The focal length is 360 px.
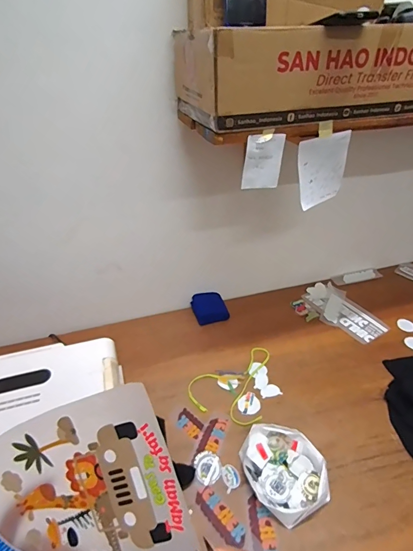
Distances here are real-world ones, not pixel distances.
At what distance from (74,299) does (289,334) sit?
0.711 m

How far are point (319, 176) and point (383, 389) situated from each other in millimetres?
616

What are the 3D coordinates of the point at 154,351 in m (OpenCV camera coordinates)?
(-0.162, 0.235, 1.110)

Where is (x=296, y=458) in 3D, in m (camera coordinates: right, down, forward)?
(0.204, 0.415, 0.812)

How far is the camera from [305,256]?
51.13 inches

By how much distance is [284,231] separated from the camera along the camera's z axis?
1227 millimetres

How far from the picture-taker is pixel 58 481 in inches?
12.78

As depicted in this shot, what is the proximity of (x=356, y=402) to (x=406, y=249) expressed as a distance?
2.670 ft

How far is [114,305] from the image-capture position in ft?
4.014

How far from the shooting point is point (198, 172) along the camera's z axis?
108.2 centimetres

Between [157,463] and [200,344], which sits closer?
[157,463]

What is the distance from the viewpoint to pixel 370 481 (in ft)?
2.602

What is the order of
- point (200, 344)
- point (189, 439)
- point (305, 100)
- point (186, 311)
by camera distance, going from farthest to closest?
point (186, 311) > point (200, 344) > point (189, 439) > point (305, 100)

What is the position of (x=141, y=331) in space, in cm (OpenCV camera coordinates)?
(-21.3, 18.5, 118.0)

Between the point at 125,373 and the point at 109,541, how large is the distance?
750 millimetres

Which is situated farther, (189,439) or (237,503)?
(189,439)

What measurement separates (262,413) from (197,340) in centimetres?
31.2

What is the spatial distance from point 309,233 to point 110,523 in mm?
1099

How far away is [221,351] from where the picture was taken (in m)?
1.108

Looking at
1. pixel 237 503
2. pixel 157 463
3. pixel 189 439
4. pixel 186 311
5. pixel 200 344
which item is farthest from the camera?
pixel 186 311

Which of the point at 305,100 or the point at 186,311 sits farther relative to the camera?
the point at 186,311

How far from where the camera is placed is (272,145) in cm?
69.7

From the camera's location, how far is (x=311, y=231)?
1246 millimetres
